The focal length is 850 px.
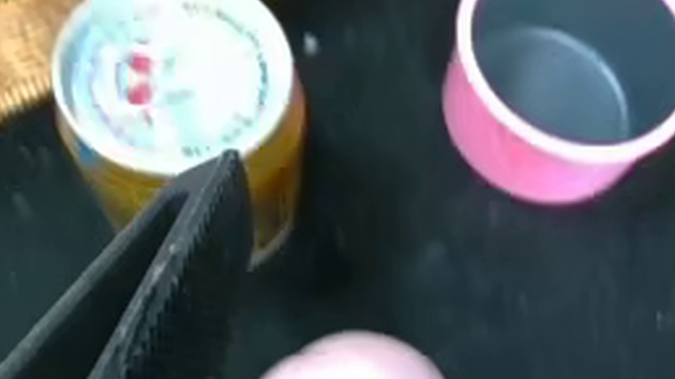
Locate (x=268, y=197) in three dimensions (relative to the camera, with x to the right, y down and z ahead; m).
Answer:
(-0.019, 0.002, 0.257)

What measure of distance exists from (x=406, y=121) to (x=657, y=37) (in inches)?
3.97

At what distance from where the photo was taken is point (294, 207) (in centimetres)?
30.6

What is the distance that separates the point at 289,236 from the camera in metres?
0.31

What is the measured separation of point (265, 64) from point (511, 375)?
0.465ft

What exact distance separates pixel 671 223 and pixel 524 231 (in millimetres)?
61

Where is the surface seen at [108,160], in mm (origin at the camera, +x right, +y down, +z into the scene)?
(-56, -7, 227)

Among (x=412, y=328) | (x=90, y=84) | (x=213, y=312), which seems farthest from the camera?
(x=412, y=328)

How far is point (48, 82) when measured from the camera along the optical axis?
316 millimetres

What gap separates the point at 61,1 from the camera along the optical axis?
284mm

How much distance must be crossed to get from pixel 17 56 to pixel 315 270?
0.389 feet

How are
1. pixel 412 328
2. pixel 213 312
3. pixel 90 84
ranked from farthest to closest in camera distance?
pixel 412 328, pixel 90 84, pixel 213 312

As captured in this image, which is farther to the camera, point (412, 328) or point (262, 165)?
point (412, 328)

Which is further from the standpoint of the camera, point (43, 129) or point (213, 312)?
point (43, 129)

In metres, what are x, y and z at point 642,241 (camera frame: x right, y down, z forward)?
(0.120, 0.021, 0.317)

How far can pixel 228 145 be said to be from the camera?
0.23 meters

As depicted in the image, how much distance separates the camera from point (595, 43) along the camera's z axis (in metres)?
0.33

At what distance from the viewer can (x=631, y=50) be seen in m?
0.32

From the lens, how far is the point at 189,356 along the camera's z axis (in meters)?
0.11

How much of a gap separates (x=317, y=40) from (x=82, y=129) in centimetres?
13.2

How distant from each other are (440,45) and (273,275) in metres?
0.12

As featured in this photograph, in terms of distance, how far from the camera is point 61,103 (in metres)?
0.23

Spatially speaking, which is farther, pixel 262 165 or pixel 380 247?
pixel 380 247
